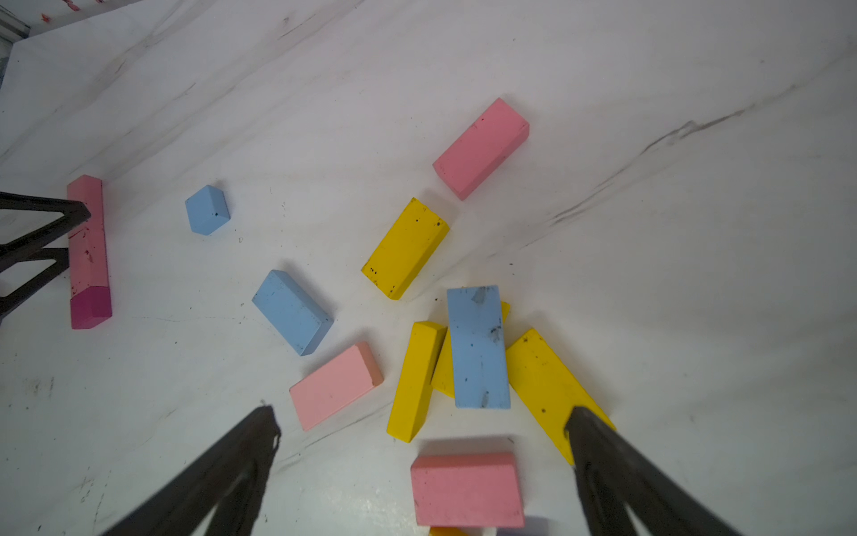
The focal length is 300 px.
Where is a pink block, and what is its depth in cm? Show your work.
Position in the image: (465, 487)
Opposite edges: (413, 494), (519, 489)
Size in pixels = √((519 − 413)² + (494 − 489)²) = 106 px
True size ≈ 6.0 cm
Depth = focal length × true size / size in pixels = 300 × 6.0 / 106 = 17.0 cm
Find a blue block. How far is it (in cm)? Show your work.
Position in the image: (478, 347)
Opposite edges: (451, 351), (505, 346)
Size in pixels = √((505 − 451)² + (351 − 346)²) = 54 px
True size ≈ 2.9 cm
Depth = focal length × true size / size in pixels = 300 × 2.9 / 54 = 16.1 cm
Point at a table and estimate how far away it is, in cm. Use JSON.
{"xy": [650, 69], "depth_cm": 19.0}
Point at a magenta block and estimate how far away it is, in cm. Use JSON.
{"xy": [90, 308], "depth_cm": 27.9}
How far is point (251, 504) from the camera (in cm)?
8.4
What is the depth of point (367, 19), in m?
0.26
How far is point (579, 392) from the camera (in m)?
0.16
